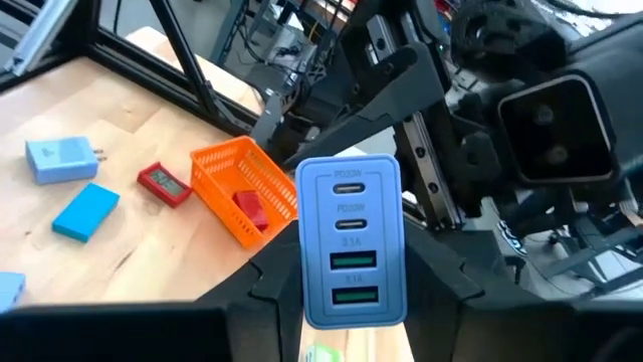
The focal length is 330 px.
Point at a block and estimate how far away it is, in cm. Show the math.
Position in the image: (85, 211)
Edges: (66, 236), (104, 188)
Span in the image = √((104 − 66)² + (236 − 188)²) = 61 px
Real span ≈ 6.2 cm
Depth = focal length × real span / span in the image = 330 × 6.2 / 61 = 33.5 cm
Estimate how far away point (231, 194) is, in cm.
48.5
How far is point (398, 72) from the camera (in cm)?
15.7
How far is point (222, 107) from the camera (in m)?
0.558
